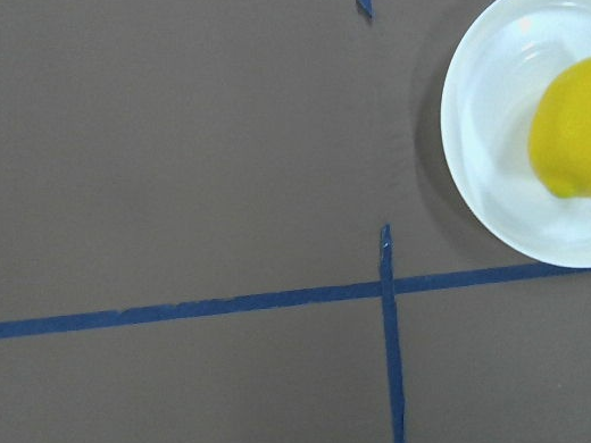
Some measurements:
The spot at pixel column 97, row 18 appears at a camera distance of 328 millimeters.
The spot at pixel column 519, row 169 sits 338 millimeters from the camera.
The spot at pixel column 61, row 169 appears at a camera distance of 328 millimeters.
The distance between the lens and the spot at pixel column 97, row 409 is 331 millimeters.
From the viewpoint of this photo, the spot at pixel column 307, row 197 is 336 millimeters away.
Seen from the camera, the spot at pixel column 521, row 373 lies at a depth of 343 millimeters.
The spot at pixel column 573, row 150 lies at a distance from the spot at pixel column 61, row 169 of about 304 millimeters.
